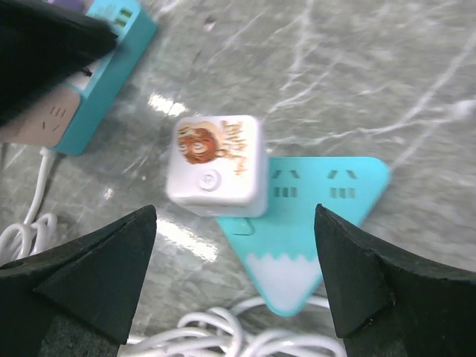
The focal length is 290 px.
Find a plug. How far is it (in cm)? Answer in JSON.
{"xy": [217, 171], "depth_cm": 17.2}
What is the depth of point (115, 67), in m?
0.271
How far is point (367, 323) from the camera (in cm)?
8.3
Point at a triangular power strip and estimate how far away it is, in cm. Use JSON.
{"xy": [273, 245], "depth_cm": 21.2}
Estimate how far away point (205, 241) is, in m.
0.265
